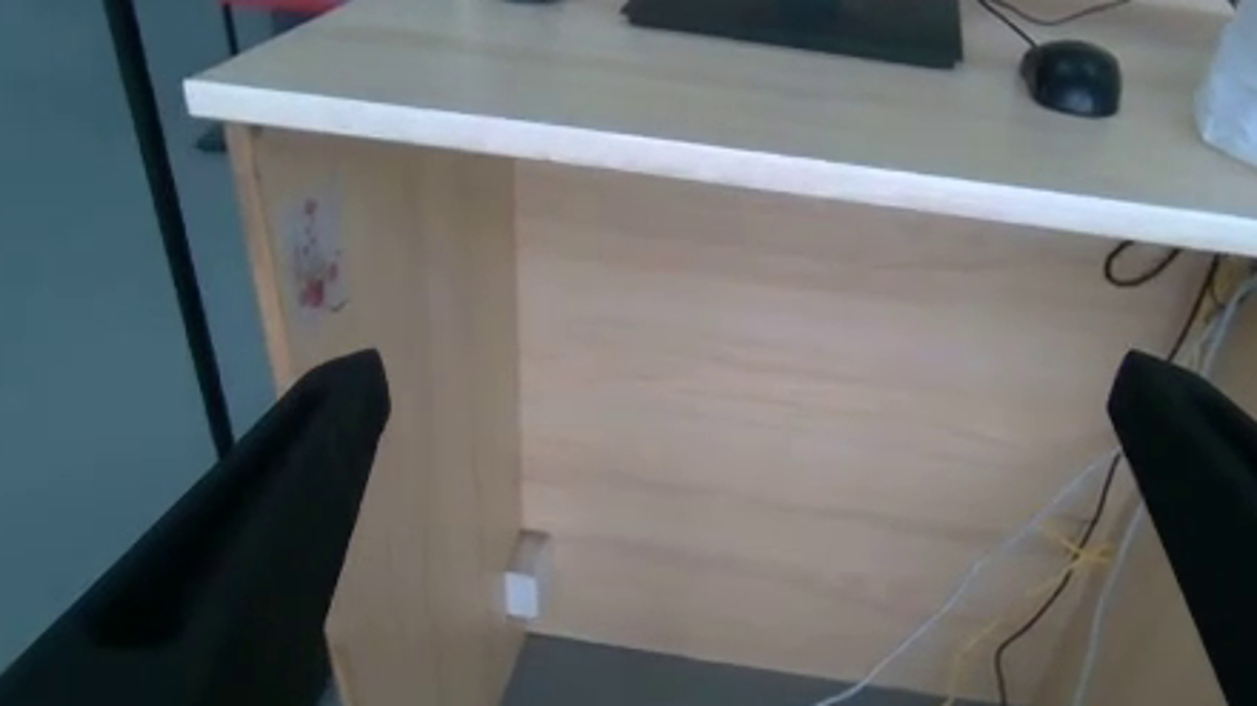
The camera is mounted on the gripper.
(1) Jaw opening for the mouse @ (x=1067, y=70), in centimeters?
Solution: 5.5 centimeters.
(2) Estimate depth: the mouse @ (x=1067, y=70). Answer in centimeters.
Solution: 55.7 centimeters.
